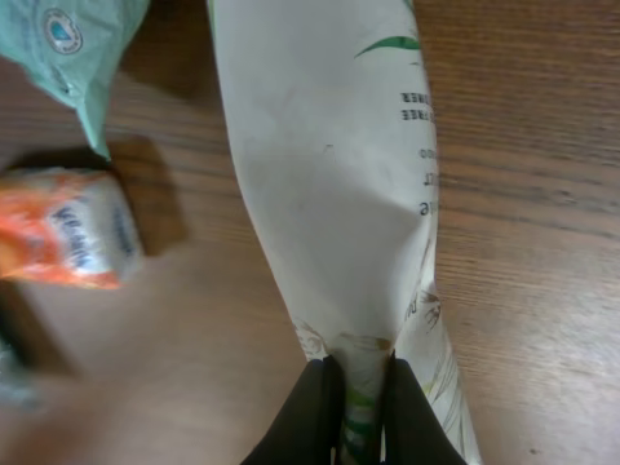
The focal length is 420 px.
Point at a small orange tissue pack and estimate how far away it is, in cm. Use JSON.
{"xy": [51, 217], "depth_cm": 18.4}
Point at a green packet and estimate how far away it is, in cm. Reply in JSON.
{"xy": [65, 38], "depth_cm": 14.8}
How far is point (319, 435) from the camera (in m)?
0.066
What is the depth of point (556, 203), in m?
0.164
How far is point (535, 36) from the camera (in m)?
0.140
